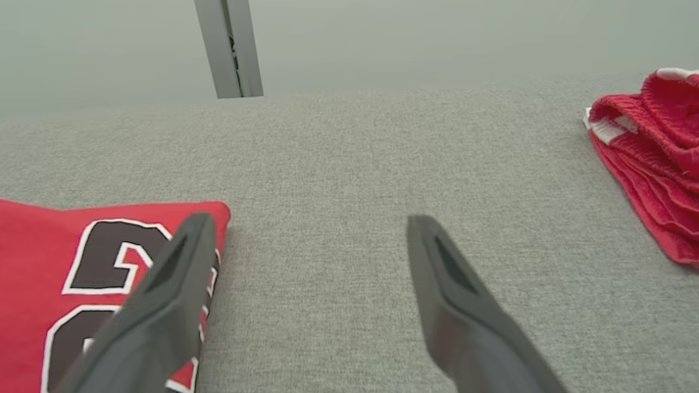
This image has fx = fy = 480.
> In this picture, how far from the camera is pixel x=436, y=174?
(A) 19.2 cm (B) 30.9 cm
(B)
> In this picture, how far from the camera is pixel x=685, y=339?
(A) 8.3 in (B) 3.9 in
(A)
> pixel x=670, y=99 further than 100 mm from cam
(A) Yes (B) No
(A)
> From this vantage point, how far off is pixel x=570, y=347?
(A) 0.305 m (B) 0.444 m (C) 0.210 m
(C)
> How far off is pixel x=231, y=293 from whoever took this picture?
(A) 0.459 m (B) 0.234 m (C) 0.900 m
(B)
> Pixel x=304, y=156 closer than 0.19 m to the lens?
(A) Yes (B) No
(B)
